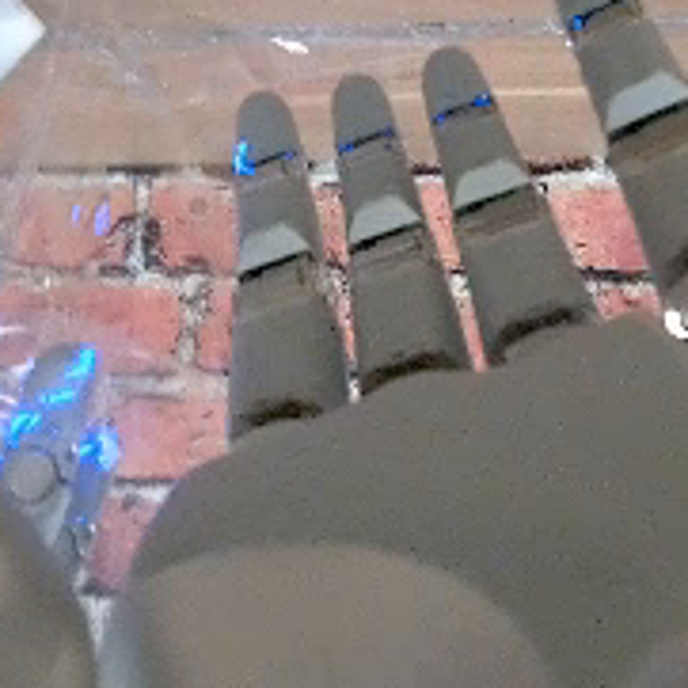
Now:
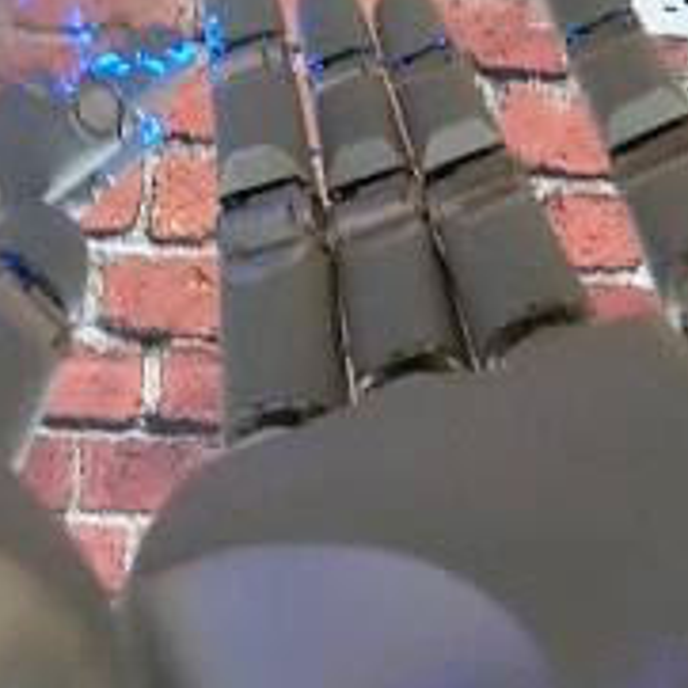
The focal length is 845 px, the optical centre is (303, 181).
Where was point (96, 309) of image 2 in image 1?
hidden
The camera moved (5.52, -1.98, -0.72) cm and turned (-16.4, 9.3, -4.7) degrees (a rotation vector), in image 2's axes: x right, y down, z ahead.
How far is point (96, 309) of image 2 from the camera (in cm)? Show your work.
Match in image 1: hidden, so can't triangulate
Estimated depth ≈ 62.9 cm
